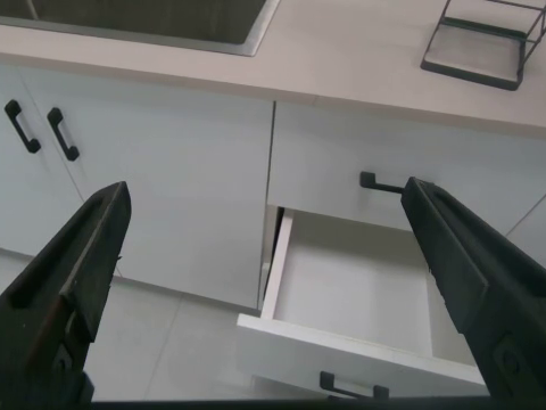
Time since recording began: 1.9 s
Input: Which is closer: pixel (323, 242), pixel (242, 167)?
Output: pixel (242, 167)
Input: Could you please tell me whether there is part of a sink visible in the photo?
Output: Yes, part of a sink is visible at the top left.
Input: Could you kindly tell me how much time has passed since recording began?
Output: It has been 1.9 s since recording began.
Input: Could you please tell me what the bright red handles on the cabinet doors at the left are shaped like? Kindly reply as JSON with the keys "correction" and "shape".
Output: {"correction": "The handles are black, not bright red.", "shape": "bar"}
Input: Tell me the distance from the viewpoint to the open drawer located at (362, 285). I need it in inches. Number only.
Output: 27.6
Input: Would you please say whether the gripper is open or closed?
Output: The gripper is open, with its two fingers spread wide apart.
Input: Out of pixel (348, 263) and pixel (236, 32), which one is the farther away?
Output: pixel (348, 263)
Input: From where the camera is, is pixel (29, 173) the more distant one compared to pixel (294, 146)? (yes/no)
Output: yes
